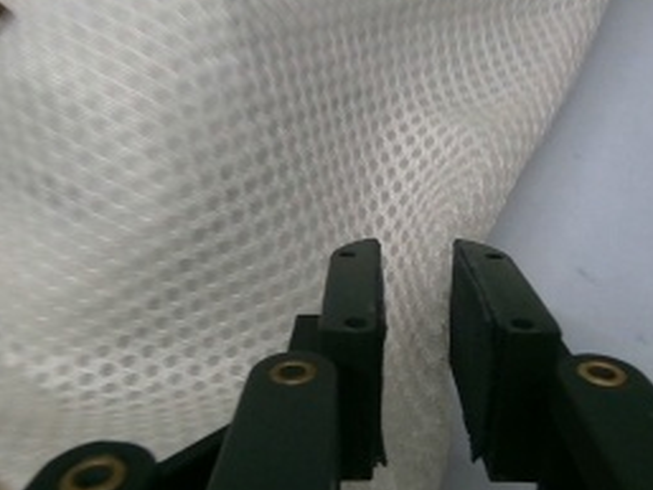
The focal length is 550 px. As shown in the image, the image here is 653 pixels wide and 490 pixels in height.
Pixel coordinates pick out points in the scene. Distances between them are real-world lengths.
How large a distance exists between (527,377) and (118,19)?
10.1 cm

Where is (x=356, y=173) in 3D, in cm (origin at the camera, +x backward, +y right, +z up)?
(-13.8, 0.8, 1.8)

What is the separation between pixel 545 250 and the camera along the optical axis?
14.7 centimetres

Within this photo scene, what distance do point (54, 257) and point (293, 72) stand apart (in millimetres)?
74

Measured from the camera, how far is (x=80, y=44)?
134mm

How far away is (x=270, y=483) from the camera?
0.054 m

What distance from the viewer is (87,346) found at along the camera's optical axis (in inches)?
4.77

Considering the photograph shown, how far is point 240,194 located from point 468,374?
0.200 ft

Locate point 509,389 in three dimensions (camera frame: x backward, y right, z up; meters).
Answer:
(-0.074, 0.025, -0.020)

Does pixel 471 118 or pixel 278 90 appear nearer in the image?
pixel 278 90

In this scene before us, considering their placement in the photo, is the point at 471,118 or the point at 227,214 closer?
the point at 227,214

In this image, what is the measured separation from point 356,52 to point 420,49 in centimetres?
2.2

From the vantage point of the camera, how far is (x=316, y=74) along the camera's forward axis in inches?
4.92

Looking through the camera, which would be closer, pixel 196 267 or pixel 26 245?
pixel 196 267

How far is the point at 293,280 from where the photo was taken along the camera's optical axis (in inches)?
5.18

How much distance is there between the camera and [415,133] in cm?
14.5

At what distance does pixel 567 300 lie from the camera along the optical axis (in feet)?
0.450

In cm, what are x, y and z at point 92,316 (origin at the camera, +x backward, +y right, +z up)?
(-12.0, -4.9, -1.5)

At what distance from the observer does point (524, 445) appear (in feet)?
0.250

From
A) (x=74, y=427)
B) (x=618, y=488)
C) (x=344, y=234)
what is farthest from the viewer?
(x=344, y=234)

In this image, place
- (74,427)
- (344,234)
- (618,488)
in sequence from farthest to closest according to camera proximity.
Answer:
(344,234), (74,427), (618,488)

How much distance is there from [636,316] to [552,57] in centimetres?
8.1

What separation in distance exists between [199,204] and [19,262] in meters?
0.050
